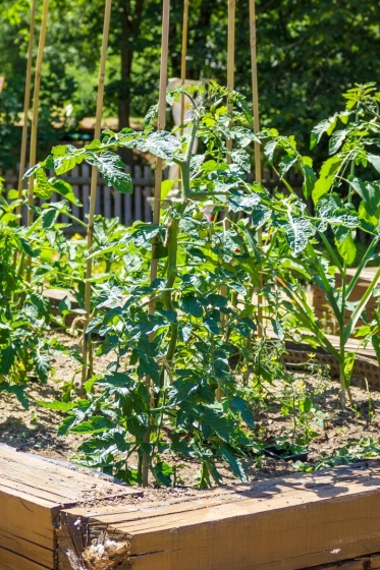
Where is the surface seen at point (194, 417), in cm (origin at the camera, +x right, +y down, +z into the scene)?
(1, 25, 184)

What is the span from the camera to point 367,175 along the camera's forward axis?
13.0 metres

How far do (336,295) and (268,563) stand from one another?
1.49 metres

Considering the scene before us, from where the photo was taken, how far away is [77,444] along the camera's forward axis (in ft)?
8.47

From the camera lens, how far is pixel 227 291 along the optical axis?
243cm

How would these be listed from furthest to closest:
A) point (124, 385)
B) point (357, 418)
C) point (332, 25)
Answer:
point (332, 25) → point (357, 418) → point (124, 385)

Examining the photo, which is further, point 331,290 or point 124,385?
point 331,290

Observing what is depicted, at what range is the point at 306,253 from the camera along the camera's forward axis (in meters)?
2.53

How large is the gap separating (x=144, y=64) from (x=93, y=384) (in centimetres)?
1613

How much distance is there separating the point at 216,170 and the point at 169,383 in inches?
18.2

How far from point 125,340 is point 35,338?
2.91 ft

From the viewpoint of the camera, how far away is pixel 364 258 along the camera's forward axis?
2.70 m

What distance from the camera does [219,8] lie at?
16.1 metres

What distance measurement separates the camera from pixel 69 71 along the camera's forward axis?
3605 cm

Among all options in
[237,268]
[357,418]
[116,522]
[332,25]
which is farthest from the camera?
[332,25]

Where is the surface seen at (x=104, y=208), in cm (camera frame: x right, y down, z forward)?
(-124, -111, 1377)

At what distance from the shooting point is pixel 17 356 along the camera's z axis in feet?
8.89

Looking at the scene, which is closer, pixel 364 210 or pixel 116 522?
pixel 116 522

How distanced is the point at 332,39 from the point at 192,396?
12521mm

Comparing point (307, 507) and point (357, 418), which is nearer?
point (307, 507)

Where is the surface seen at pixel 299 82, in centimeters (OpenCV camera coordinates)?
(159, -294, 1379)

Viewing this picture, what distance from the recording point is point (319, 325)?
287cm

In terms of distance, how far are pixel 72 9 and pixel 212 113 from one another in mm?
18148
